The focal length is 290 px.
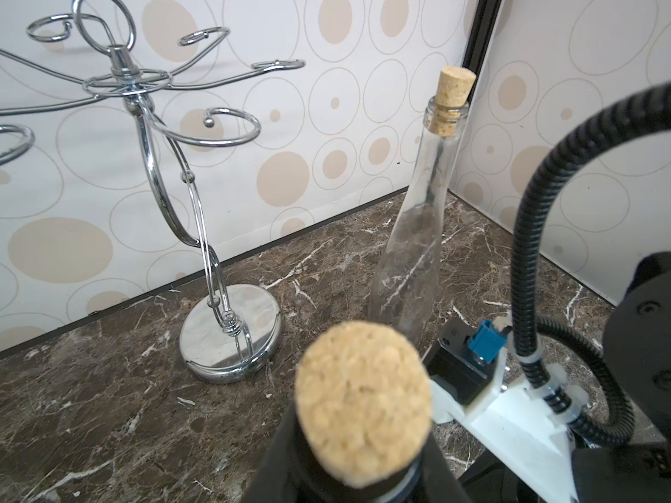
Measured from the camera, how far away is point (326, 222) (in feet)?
2.042

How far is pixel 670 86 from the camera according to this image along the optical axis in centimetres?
5.8

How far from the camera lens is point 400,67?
524mm

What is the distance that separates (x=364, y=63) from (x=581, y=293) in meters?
0.530

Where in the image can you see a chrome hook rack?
(228, 332)

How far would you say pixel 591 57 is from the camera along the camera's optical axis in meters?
0.429

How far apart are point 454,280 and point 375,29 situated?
1.359 feet

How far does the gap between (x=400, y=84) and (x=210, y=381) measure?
571 millimetres

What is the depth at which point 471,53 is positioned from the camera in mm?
566

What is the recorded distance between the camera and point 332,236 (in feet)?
1.903

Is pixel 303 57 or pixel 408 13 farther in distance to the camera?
pixel 408 13

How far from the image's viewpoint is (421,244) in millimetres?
257

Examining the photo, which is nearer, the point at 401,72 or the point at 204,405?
the point at 204,405

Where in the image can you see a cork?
(362, 400)

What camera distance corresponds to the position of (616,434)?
0.134 meters

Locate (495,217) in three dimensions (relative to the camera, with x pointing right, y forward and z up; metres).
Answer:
(0.391, 0.676, 0.077)

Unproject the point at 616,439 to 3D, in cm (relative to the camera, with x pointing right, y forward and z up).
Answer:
(13.9, 13.3, -8.6)

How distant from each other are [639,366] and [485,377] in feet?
0.210

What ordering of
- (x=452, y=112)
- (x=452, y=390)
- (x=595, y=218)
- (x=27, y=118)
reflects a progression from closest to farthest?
(x=452, y=390) → (x=452, y=112) → (x=27, y=118) → (x=595, y=218)
